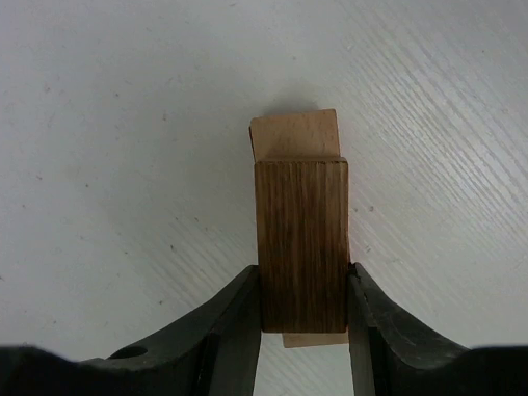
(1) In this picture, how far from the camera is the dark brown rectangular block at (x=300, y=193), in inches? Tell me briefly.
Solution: About 5.2 inches from the camera.
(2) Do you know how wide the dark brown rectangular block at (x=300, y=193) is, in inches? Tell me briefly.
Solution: The dark brown rectangular block at (x=300, y=193): about 1.2 inches.
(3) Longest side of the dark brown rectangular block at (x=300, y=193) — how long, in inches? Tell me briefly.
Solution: About 2.3 inches.
